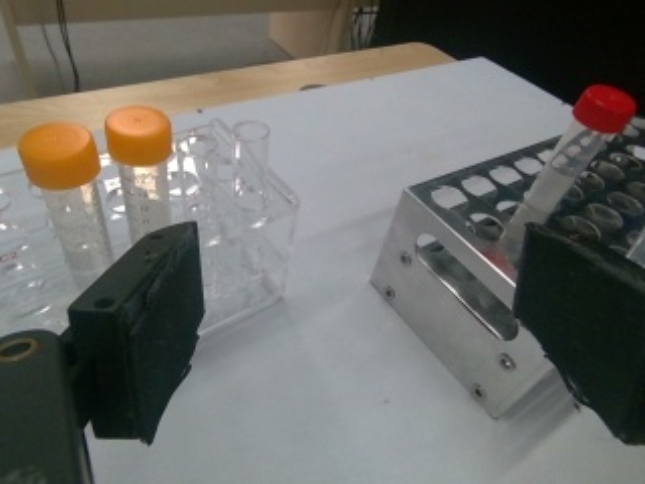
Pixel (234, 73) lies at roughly 48 centimetres from the camera.
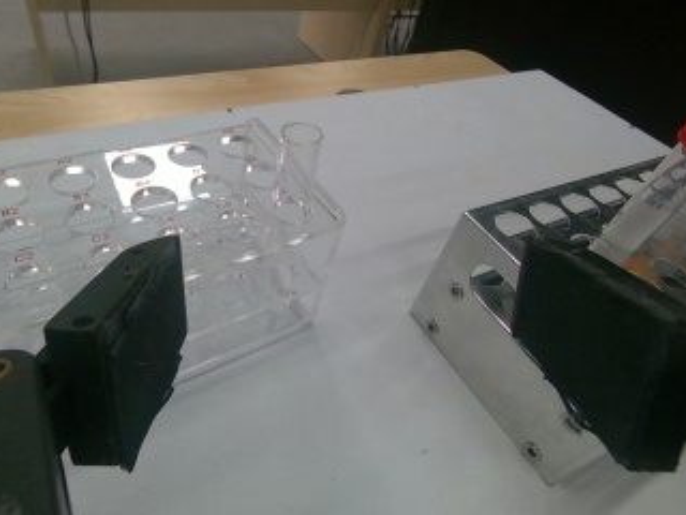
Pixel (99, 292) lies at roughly 7 centimetres from the camera.
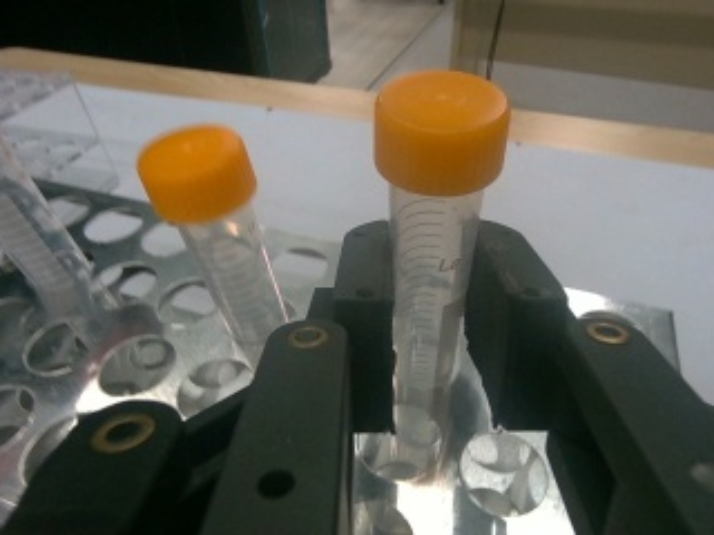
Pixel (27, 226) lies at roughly 14 centimetres from the camera.
